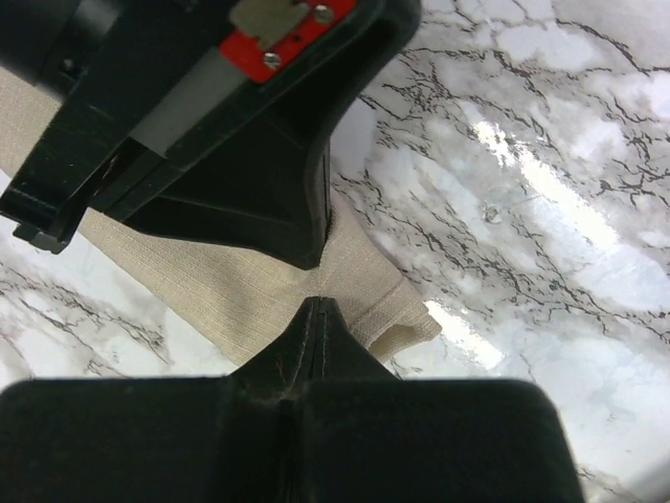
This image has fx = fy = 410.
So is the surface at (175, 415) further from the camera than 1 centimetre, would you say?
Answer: yes
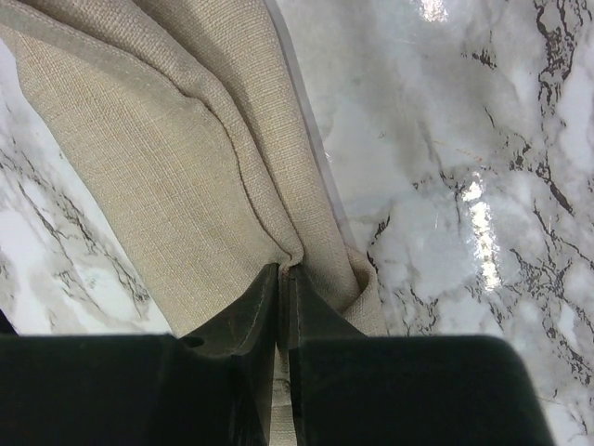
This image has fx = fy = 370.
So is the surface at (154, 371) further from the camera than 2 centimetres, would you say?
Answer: yes
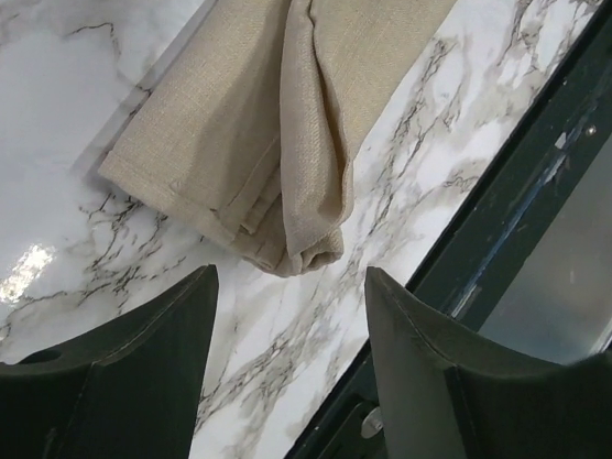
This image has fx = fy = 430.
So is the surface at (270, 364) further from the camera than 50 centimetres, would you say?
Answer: no
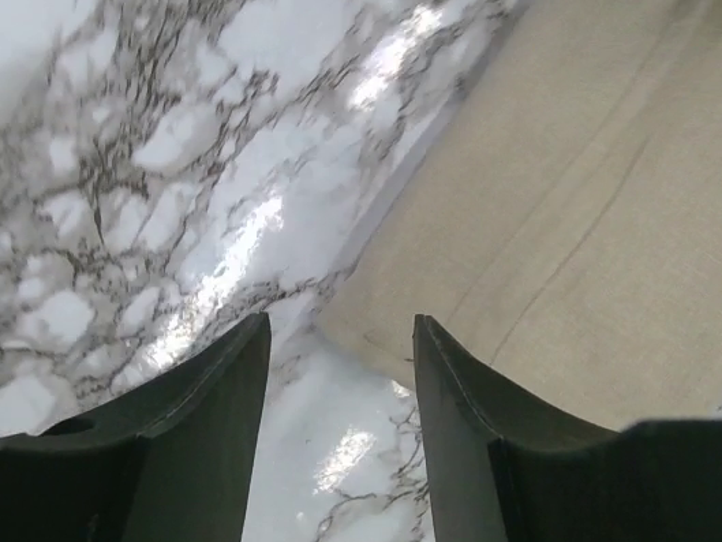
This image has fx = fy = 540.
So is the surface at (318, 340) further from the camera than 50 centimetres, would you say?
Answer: no
